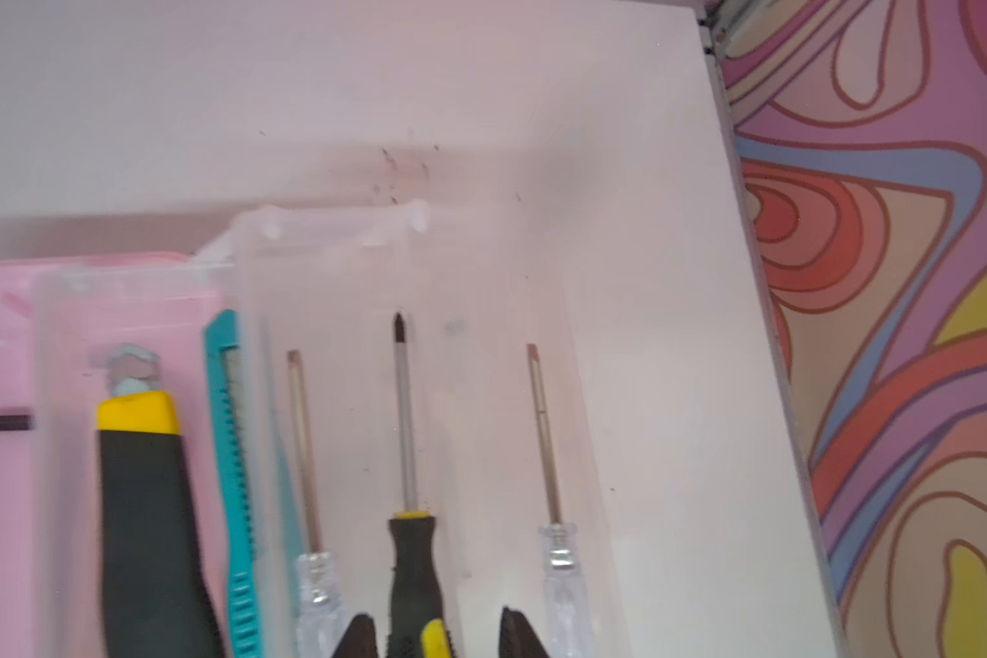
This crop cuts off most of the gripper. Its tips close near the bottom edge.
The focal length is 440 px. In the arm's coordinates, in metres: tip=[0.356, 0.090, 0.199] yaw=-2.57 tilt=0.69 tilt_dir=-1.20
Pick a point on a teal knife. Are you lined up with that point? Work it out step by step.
Teal knife: pixel (236, 486)
Going straight down, the gripper lands at: (398, 579)
Offset right in the picture ≈ -0.064 m
Offset up in the picture ≈ 0.029 m
Picture right, in the arm's axes = (cos(yaw), sin(yaw)) = (cos(-2.57), sin(-2.57)) = (-0.841, -0.541)
Picture up, in the arm's axes = (-sin(yaw), cos(yaw)) = (0.541, -0.841)
Move = offset right · picture right + offset up · picture up = -0.064 · (-0.841, -0.541) + 0.029 · (0.541, -0.841) = (0.070, 0.010) m
Goal = tip + move = (0.356, 0.090) + (0.070, 0.010) = (0.426, 0.100) m
Length of the move = √(0.070² + 0.010²) = 0.071 m
Lined up (within 0.02 m)? 0.071 ≥ 0.02, so no
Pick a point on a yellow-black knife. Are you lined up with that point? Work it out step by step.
Yellow-black knife: pixel (155, 574)
Going straight down, the gripper lands at: (398, 579)
Offset right in the picture ≈ -0.092 m
Offset up in the picture ≈ -0.002 m
Picture right, in the arm's axes = (cos(yaw), sin(yaw)) = (cos(-2.57), sin(-2.57)) = (-0.841, -0.541)
Picture up, in the arm's axes = (-sin(yaw), cos(yaw)) = (0.541, -0.841)
Move = offset right · picture right + offset up · picture up = -0.092 · (-0.841, -0.541) + (-0.002) · (0.541, -0.841) = (0.076, 0.051) m
Goal = tip + move = (0.356, 0.090) + (0.076, 0.051) = (0.432, 0.141) m
Length of the move = √(0.076² + 0.051²) = 0.092 m
Lined up (within 0.02 m)? 0.092 ≥ 0.02, so no
